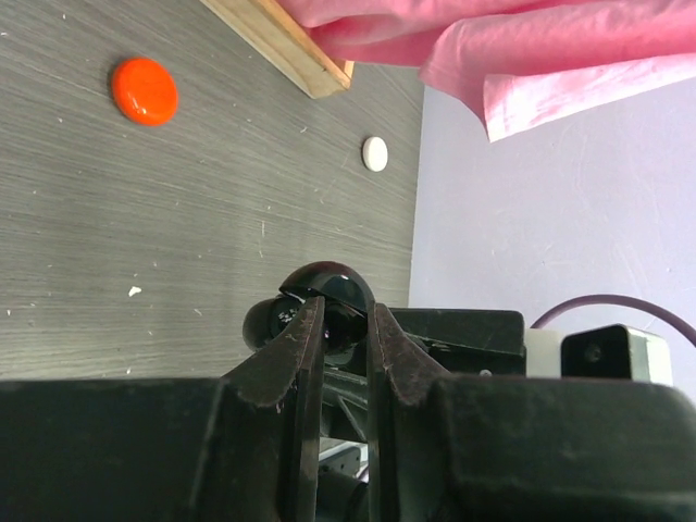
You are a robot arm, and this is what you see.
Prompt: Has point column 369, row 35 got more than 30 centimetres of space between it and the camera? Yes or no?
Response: yes

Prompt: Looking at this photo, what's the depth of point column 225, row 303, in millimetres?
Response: 411 millimetres

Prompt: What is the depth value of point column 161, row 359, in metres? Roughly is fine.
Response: 0.35 metres

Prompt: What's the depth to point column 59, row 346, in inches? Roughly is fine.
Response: 11 inches

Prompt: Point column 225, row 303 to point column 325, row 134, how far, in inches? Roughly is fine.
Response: 10 inches

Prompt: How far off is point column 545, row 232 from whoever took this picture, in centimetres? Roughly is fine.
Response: 70 centimetres

